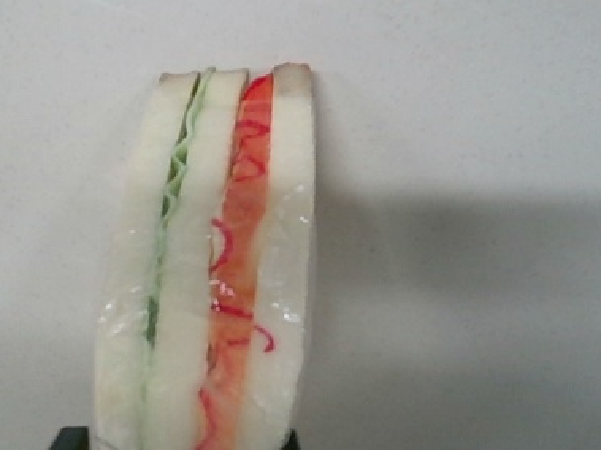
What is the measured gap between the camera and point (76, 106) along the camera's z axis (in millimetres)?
193

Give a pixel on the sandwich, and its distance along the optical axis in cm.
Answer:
(214, 284), 13.9 cm

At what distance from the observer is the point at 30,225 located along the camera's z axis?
0.665 feet

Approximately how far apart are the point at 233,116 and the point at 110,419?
0.286 ft

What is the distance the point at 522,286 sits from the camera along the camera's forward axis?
205 millimetres

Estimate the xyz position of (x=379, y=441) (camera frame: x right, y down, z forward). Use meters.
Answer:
(0.028, 0.077, 0.219)

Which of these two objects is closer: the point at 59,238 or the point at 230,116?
the point at 230,116

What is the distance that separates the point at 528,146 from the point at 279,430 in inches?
4.62

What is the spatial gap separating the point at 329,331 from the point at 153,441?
0.307 feet

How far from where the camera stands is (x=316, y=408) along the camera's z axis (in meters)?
0.22

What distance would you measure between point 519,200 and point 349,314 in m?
0.06

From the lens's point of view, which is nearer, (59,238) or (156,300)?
(156,300)

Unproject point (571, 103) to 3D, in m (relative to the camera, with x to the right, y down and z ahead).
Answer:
(0.078, -0.035, 0.192)

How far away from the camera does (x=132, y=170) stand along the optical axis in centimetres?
15.8

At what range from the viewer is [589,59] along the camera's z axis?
189 mm

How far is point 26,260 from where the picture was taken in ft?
0.68

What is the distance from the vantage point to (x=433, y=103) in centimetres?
19.2

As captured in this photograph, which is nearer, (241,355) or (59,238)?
(241,355)
